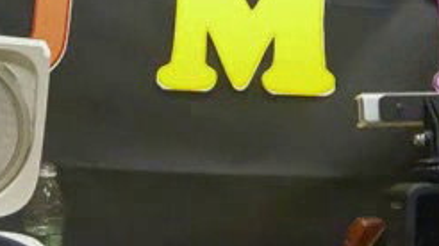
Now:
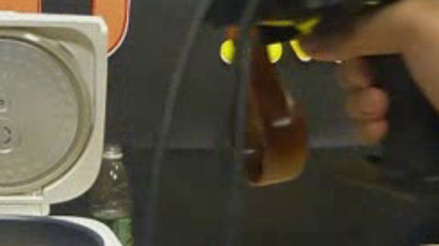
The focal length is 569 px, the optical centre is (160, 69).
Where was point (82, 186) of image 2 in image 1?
[18, 202]
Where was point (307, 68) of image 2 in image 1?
[241, 97]
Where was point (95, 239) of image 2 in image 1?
out of view
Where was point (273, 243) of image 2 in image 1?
out of view
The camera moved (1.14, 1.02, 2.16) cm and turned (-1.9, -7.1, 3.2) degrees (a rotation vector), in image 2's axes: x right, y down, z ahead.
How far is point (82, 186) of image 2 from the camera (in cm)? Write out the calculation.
Same point in image 1: (18, 202)
Lens distortion: too large to triangulate
Depth by eye ≈ 62.7 cm
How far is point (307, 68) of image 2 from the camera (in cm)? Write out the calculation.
Same point in image 1: (241, 97)
Lens distortion: small
With the camera's turn undone = (241, 97) rotated by (1.9, 7.1, -3.2) degrees = (315, 72)
Parallax in x = 315 - 307 = 8 px, too small to triangulate
Depth by eye ≈ 99.2 cm
